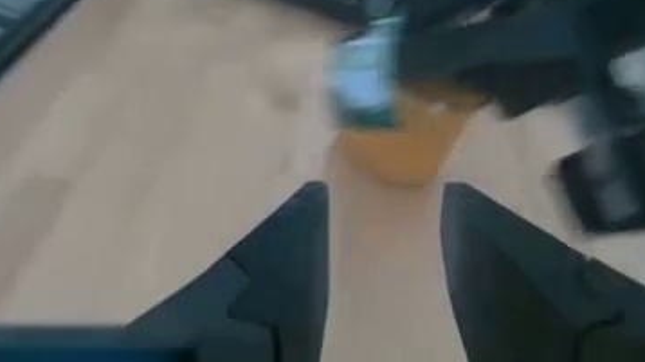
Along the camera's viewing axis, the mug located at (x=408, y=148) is 489 millimeters out.
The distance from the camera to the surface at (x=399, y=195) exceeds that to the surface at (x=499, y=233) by 427 millimeters.
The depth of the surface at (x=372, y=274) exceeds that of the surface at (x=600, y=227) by 203 millimeters.
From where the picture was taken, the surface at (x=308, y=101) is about 566 millimeters away.
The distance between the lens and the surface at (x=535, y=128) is 676 millimeters.
